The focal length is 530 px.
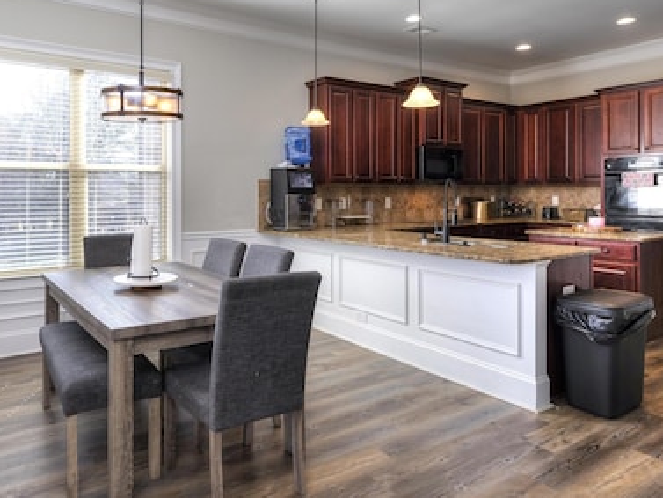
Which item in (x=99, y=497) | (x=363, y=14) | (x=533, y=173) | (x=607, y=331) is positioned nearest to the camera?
(x=99, y=497)

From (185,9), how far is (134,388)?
3.50m

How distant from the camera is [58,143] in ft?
13.0

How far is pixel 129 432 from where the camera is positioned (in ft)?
6.68

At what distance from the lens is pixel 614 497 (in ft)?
7.94

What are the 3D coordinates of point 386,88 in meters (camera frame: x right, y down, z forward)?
(0.57, -1.74, 5.75)

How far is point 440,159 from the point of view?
6215mm

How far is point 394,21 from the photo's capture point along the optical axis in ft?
17.0

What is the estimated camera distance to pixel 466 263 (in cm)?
361

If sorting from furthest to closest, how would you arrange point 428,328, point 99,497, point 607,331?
1. point 428,328
2. point 607,331
3. point 99,497

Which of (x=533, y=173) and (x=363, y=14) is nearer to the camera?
(x=363, y=14)

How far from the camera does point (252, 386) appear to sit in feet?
6.89

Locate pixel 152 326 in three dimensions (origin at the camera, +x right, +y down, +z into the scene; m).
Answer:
(-0.69, 0.29, 2.01)

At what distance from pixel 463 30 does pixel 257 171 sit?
103 inches

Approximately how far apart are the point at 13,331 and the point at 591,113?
255 inches

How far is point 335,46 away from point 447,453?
4.30 m

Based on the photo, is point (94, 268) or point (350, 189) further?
point (350, 189)

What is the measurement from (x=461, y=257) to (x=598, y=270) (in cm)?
208

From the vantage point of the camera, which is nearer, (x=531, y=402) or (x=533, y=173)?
(x=531, y=402)

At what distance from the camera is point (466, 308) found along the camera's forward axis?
3.64 m

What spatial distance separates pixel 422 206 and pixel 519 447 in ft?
13.9

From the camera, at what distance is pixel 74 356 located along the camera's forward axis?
2.34 m

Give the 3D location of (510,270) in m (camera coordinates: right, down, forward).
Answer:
(1.06, 0.11, 3.36)
